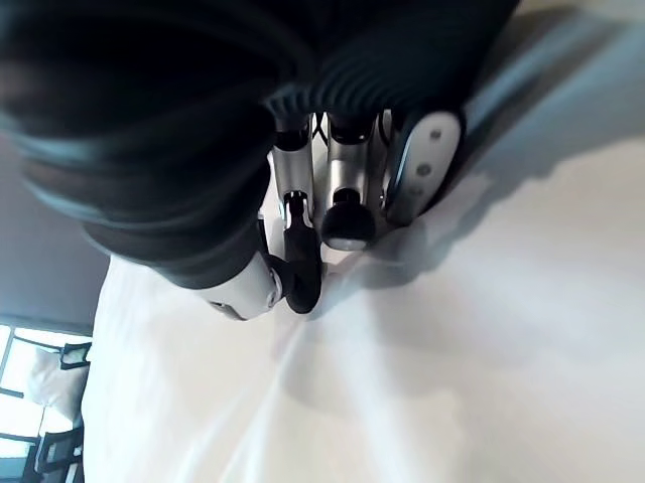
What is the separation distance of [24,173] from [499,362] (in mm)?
122

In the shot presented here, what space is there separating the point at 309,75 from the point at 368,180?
6.7cm

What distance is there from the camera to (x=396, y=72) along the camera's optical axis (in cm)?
7.3

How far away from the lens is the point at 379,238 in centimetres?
12.9

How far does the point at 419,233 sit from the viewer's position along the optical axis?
0.11 meters

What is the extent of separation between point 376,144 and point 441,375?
8.8cm

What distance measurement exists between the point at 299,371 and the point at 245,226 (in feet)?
0.29

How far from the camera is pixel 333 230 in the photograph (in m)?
0.11

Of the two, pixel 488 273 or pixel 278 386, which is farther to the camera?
pixel 278 386

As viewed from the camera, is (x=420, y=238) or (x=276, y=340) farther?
(x=276, y=340)

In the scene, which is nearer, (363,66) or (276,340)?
(363,66)

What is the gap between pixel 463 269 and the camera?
97 millimetres

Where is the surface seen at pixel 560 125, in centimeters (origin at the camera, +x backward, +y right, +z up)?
(-8.6, 6.9, 3.6)

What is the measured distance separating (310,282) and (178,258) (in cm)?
6.8

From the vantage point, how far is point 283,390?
14.6cm

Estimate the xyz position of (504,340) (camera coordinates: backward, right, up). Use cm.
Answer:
(-9.4, 5.8, -2.5)

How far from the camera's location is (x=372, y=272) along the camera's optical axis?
0.12m

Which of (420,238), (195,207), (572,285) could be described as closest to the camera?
(195,207)

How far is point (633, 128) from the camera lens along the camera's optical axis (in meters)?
0.07

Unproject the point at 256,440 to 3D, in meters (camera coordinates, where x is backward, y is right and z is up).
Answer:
(-0.148, -0.023, -0.085)

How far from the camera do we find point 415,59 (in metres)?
0.07

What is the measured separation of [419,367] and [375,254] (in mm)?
46

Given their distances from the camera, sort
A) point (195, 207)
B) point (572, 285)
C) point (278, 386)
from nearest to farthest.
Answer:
1. point (195, 207)
2. point (572, 285)
3. point (278, 386)
